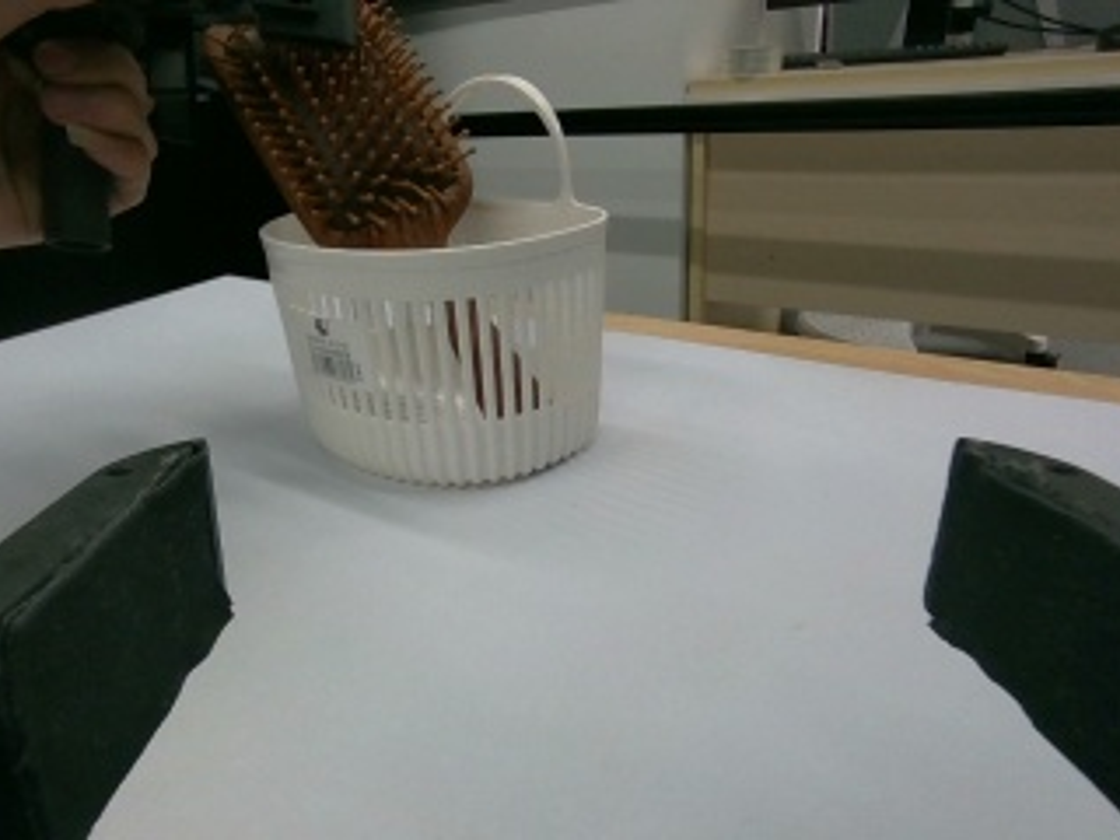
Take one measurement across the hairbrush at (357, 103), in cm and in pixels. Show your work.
True size ≈ 8.0 cm
Edge pixels: (263, 158), (421, 67)
Apparent size = sqrt((421 - 263)^2 + (158 - 67)^2) = 182 px
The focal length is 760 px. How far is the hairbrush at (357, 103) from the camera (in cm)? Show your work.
Depth = focal length * true size / apparent size = 760 * 8.0 / 182 = 33.4 cm
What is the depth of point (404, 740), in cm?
19.9
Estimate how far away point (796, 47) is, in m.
1.867
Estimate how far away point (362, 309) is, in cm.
28.8
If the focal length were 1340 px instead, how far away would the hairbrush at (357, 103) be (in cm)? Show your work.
Depth = focal length * true size / apparent size = 1340 * 8.0 / 182 = 58.9 cm
